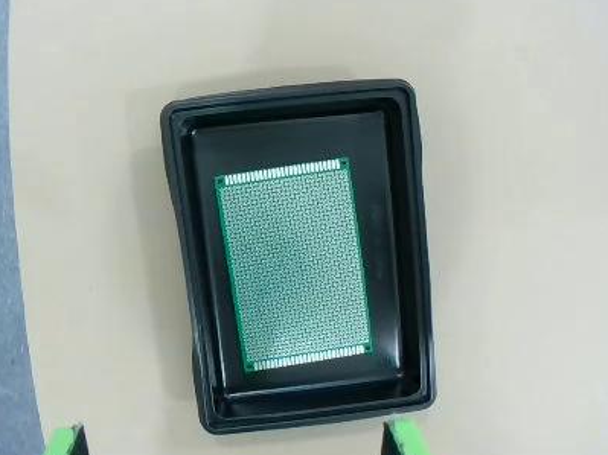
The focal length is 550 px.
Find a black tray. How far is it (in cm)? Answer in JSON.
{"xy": [358, 120], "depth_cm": 30.8}
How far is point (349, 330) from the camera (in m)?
0.327
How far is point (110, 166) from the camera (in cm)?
31.9
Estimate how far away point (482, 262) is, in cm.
32.4
